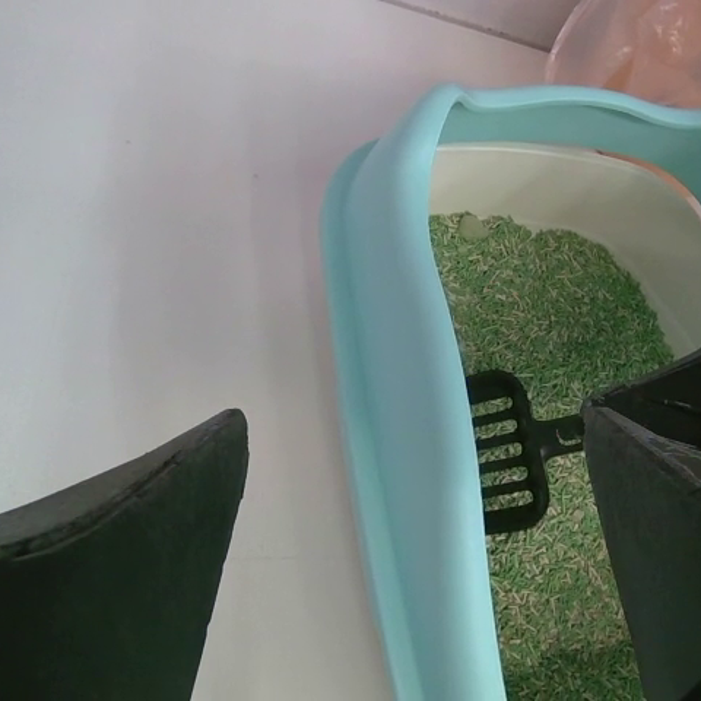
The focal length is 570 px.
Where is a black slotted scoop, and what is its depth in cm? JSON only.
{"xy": [514, 444], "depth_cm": 35.7}
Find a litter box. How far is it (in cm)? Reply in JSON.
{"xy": [482, 152], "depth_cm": 40.2}
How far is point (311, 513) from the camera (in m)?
0.363
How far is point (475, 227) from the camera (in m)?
0.474
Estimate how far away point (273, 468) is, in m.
0.366
